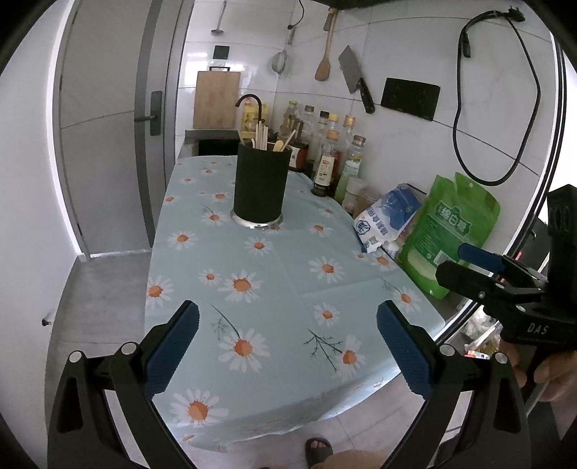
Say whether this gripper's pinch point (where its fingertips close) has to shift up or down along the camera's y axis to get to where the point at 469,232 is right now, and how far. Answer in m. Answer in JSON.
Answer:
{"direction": "up", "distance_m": 0.051}

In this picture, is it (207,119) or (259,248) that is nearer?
(259,248)

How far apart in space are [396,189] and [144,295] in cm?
151.0

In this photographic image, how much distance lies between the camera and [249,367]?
0.227 metres

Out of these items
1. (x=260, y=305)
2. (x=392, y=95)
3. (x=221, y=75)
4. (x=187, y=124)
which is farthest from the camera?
(x=187, y=124)

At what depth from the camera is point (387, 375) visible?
26.8 centimetres

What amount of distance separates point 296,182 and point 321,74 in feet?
1.561

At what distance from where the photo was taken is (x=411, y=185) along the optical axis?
445 mm

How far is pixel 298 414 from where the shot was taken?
0.212 m

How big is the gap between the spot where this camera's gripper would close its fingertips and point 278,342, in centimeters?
16.3

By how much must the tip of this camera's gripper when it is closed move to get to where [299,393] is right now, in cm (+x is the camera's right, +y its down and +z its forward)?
(1.0, 13.7, 7.9)

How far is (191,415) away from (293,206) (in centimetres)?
50.3

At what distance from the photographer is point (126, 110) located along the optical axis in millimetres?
884

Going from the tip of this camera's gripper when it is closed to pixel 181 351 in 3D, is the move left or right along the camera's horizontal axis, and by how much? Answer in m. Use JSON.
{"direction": "left", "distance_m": 0.049}

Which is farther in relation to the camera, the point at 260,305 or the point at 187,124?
the point at 187,124

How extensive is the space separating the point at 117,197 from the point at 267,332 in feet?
5.014

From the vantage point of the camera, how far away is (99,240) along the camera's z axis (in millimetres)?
1260

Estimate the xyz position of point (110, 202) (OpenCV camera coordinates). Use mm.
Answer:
(-1250, -272, 1166)

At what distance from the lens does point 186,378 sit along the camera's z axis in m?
0.197

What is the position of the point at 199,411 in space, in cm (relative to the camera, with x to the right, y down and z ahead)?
(-9.5, 17.9, 16.9)

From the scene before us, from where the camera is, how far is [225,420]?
0.168m

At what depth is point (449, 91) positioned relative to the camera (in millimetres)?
298

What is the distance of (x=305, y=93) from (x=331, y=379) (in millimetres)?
1036

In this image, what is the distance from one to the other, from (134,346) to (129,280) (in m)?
1.641

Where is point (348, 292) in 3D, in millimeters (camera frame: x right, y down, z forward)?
(97, 85, 355)

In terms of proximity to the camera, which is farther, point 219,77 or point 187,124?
point 187,124

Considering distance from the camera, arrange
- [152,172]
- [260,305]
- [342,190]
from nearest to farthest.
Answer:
[260,305] < [342,190] < [152,172]
